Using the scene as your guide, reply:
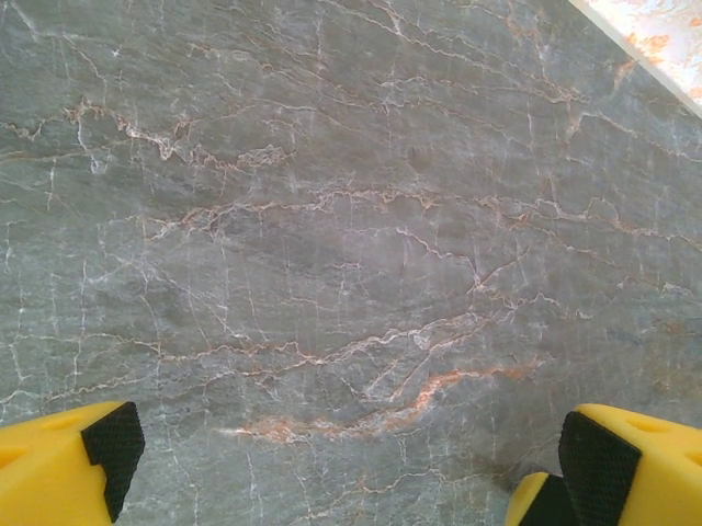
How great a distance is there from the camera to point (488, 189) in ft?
0.798

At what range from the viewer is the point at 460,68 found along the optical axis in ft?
0.795

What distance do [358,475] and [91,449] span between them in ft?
0.464

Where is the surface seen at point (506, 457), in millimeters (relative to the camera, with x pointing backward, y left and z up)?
(-232, -87, -105)

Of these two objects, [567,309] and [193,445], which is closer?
[193,445]

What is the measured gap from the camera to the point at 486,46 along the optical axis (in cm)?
25.3

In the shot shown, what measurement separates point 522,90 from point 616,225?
0.114 meters

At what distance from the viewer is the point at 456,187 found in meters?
0.233

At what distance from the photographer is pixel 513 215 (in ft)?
0.820

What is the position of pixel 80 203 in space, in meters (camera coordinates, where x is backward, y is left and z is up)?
(-0.157, 0.098, 0.022)

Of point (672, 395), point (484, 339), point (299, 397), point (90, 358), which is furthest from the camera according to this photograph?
point (672, 395)

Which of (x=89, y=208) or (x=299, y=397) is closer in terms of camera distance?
(x=89, y=208)

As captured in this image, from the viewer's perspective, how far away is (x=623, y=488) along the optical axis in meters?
0.070

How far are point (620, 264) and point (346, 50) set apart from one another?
226 mm

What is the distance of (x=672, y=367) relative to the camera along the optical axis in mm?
303

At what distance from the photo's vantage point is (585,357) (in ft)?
0.869

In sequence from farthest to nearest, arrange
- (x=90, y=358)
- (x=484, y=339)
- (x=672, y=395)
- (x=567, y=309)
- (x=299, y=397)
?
(x=672, y=395)
(x=567, y=309)
(x=484, y=339)
(x=299, y=397)
(x=90, y=358)

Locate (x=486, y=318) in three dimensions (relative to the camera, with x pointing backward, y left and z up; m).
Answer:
(-0.234, -0.076, -0.030)

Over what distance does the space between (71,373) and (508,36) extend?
28.7cm

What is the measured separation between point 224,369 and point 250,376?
11mm

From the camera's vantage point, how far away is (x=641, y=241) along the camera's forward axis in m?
0.300
